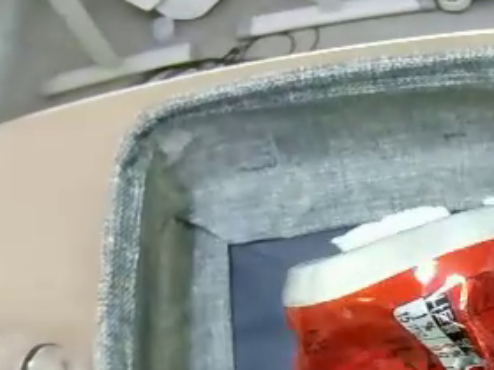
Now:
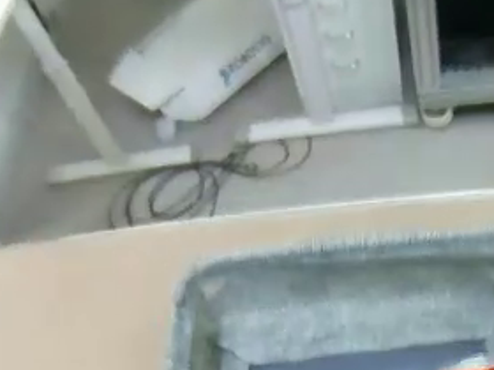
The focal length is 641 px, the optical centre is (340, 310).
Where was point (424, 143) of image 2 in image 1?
[442, 25]
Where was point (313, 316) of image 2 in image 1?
[309, 178]
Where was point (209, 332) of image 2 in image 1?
[176, 205]
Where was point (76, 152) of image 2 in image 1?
[70, 61]
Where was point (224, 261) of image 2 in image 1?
[185, 104]
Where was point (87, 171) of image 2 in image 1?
[81, 79]
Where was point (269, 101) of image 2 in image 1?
out of view
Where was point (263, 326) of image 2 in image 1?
[246, 194]
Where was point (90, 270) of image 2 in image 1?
[44, 150]
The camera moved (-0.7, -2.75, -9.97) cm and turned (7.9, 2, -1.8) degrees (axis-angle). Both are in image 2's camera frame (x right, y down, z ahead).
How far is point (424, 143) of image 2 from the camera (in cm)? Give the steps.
Match in image 1: (442, 25)
Lens distortion: too large to triangulate
Estimated depth ≈ 153.8 cm
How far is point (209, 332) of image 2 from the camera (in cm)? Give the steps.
Match in image 1: (176, 205)
Lens distortion: too large to triangulate
Estimated depth ≈ 41.5 cm
